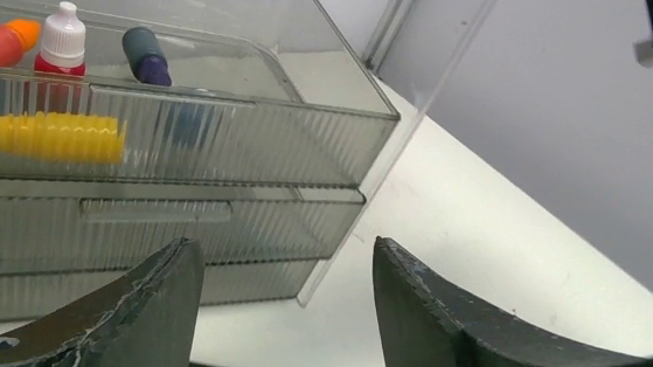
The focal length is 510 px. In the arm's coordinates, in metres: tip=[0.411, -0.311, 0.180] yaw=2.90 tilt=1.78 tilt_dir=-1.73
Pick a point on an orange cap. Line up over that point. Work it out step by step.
Orange cap: pixel (23, 27)
Where the gripper would land: below the image
Offset right in the image ≈ -0.136 m
Offset up in the image ≈ 0.158 m
Image right, in the arm's axes = (cos(yaw), sin(yaw)) = (cos(2.90), sin(2.90)) = (-0.971, 0.239)
Image up, in the arm's axes = (-sin(yaw), cos(yaw)) = (-0.239, -0.971)
Move = offset right × image right + offset up × image up = -0.136 × (-0.971, 0.239) + 0.158 × (-0.239, -0.971) = (0.094, -0.186) m
New position = tip + move = (0.411, -0.311) + (0.094, -0.186) = (0.505, -0.497) m
Length of the move = √(0.094² + (-0.186)²) = 0.208 m
Already lined up (within 0.02 m)? 0.208 ≥ 0.02, so no
